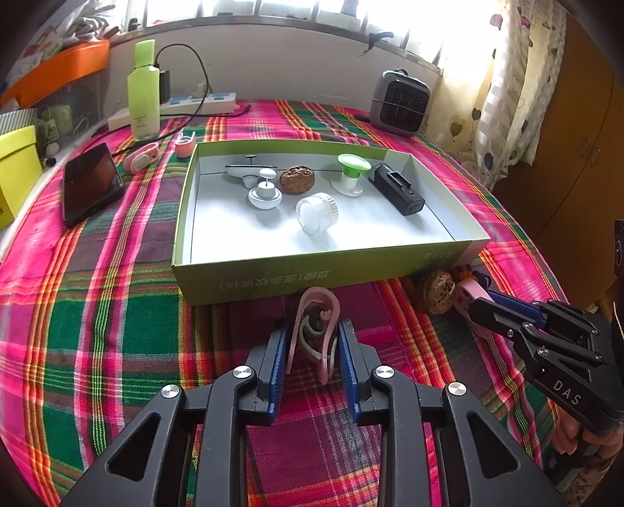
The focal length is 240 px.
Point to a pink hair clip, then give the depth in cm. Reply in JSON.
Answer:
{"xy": [316, 308], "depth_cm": 12.9}

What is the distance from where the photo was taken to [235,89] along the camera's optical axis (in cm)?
44.5

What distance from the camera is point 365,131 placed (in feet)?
1.264

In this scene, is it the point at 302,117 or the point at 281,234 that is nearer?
the point at 281,234

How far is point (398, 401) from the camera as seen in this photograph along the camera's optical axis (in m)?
0.063

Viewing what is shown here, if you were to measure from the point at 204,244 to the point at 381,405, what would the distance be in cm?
14.1

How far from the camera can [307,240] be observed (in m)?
0.171

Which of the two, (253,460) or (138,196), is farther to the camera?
(138,196)

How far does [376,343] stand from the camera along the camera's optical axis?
5.24 inches

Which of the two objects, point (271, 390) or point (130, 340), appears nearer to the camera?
point (271, 390)

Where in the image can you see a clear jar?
[317,213]

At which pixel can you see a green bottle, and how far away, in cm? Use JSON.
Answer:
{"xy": [143, 94], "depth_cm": 19.8}

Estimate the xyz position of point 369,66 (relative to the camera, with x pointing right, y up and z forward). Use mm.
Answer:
(154, 536, 470)

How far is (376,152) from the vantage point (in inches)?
9.38

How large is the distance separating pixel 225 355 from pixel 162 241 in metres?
0.096

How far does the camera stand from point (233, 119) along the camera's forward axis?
0.315 metres

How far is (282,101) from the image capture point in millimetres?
432

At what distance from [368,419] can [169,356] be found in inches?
4.00

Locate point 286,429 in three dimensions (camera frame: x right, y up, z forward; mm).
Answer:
(-12, -78, 95)

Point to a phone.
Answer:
[92,183]

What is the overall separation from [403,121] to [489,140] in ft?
0.964

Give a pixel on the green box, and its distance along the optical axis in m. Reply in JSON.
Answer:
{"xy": [312, 265], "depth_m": 0.123}

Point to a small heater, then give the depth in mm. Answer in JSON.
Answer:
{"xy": [400, 101], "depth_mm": 363}
